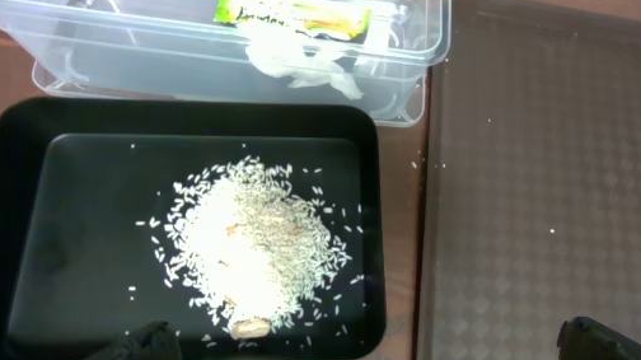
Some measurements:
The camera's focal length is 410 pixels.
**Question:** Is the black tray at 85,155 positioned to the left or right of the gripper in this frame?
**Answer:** left

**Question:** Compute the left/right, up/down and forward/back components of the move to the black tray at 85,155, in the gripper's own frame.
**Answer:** 22.3 cm to the left; 4.3 cm down; 23.4 cm forward

